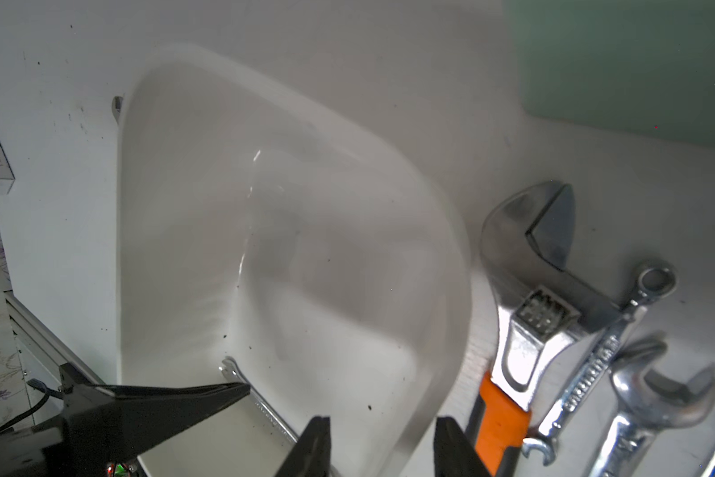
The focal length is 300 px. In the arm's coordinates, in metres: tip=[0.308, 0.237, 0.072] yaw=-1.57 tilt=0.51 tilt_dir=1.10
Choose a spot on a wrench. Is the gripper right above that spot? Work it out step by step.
Wrench: pixel (655, 281)
Going straight down, the gripper lands at: (432, 342)
Gap right in the image ≈ 0.080 m
Gap up in the image ≈ 0.042 m
Image right, in the arm's axes = (cos(yaw), sin(yaw)) = (cos(-1.57), sin(-1.57)) = (0.001, -1.000)
Image up, in the arm's axes = (-sin(yaw), cos(yaw)) = (1.000, 0.001)
Move = gap right · image right + gap up · image up = 0.080 · (0.001, -1.000) + 0.042 · (1.000, 0.001) = (0.042, -0.080) m
New position = tip + move = (0.308, 0.237) + (0.042, -0.080) = (0.350, 0.157) m
Distance to move = √(0.042² + (-0.080)²) = 0.090 m
Lined up (within 0.02 m)? 0.090 ≥ 0.02, so no
